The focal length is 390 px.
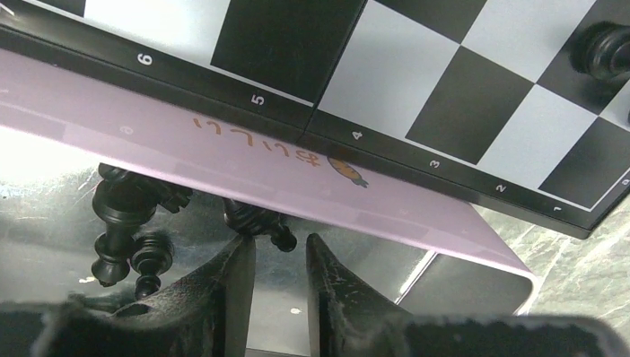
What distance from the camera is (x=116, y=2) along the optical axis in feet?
0.303

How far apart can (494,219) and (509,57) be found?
83mm

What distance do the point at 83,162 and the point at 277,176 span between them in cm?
7.0

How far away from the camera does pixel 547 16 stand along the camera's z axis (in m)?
0.117

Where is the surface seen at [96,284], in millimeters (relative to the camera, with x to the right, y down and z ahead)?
(-89, 43, 150)

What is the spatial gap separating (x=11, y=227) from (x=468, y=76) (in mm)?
161

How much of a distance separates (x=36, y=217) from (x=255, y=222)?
3.04 inches

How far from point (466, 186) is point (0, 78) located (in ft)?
0.464

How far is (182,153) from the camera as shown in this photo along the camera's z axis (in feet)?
0.295

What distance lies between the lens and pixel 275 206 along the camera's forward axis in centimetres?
8.9

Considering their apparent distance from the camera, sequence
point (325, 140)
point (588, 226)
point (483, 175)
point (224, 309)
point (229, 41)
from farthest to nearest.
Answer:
point (588, 226) → point (483, 175) → point (325, 140) → point (229, 41) → point (224, 309)

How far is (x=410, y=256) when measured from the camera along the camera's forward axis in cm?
17.7

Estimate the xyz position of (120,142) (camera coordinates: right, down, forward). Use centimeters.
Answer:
(-4.2, -0.8, 8.2)

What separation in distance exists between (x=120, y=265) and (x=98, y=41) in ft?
0.254

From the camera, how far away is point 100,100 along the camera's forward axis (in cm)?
9.3

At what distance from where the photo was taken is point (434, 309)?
171mm

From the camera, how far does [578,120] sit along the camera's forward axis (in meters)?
0.138

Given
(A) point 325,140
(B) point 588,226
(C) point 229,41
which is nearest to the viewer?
(C) point 229,41

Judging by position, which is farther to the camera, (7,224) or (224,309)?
(7,224)

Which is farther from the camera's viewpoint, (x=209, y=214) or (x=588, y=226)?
(x=588, y=226)

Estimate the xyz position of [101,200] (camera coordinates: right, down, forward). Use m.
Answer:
(-0.065, 0.007, 0.114)

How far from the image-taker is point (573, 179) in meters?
0.153

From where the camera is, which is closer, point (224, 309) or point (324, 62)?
point (224, 309)
